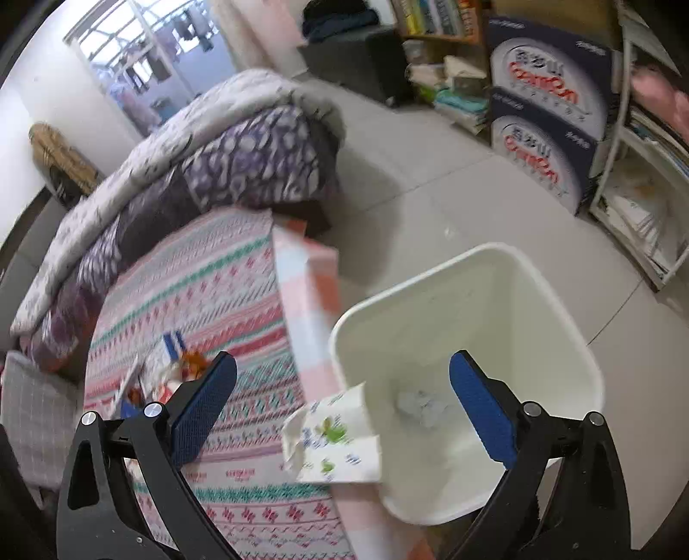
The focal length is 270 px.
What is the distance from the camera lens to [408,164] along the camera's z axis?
0.782 meters

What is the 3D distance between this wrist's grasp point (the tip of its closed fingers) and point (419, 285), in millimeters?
156

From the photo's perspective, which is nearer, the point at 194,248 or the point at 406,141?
the point at 194,248

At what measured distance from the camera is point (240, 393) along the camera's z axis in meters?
0.254

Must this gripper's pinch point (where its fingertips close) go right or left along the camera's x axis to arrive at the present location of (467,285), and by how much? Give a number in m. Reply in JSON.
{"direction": "right", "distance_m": 0.137}

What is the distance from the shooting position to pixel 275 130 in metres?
0.455

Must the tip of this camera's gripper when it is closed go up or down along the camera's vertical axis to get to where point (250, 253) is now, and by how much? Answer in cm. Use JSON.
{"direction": "up", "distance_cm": 7.7}

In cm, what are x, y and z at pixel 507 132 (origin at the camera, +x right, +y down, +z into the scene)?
(48.2, -44.0, 58.7)

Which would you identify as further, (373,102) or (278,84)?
(373,102)

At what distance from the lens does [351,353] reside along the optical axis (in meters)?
0.270

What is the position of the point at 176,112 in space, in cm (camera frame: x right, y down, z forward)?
(-162.6, -163.1, 179.2)

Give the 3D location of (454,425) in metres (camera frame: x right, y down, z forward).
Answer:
(0.177, 0.234, 0.360)

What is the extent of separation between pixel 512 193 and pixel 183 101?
2.728 meters

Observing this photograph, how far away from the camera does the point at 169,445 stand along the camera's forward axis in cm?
5.3

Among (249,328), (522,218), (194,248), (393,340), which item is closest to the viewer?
(249,328)

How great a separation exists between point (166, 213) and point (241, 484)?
53.9cm

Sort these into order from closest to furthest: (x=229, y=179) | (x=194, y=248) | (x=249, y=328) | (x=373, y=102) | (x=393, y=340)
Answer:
(x=249, y=328), (x=393, y=340), (x=194, y=248), (x=229, y=179), (x=373, y=102)

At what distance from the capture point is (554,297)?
0.658 ft

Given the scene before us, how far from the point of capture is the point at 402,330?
0.317 metres

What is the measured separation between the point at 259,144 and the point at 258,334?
378 millimetres

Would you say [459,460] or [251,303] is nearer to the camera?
[251,303]

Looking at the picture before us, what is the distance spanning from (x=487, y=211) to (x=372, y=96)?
92.1cm

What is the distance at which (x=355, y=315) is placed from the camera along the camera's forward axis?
26.3cm

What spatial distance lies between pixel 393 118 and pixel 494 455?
1211 millimetres

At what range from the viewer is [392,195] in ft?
2.382

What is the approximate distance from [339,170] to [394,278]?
492 mm

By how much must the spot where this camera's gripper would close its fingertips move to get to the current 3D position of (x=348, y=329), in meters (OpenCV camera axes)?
(0.002, 0.011, 0.134)
